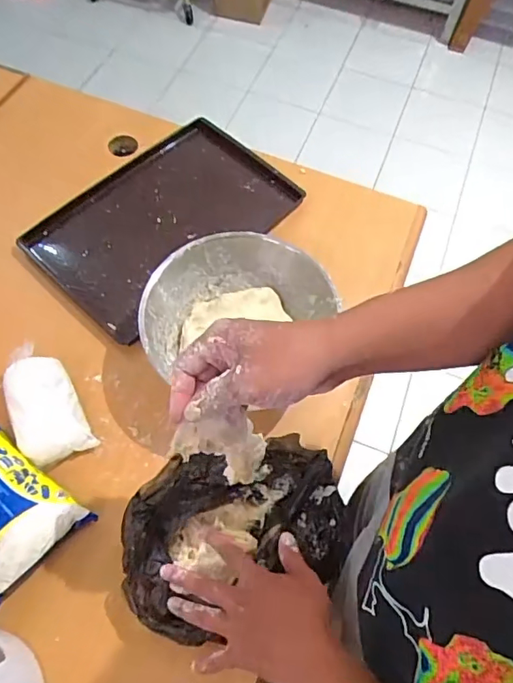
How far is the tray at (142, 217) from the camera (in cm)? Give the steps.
Edges: (68, 297), (247, 149)
Physical size ≈ 34.9 cm
Apparent size = √((247 - 68)² + (297 - 149)²) = 232 px
Focal length ≈ 500 px
Distance = focal length × physical size / apparent size = 500 × 34.9 / 232 = 75.2 cm
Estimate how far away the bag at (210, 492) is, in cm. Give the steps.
Edges: (121, 541), (340, 541)
Physical size ≈ 23.5 cm
Apparent size = 340 - 121 = 219 px
Distance = focal length × physical size / apparent size = 500 × 23.5 / 219 = 53.7 cm
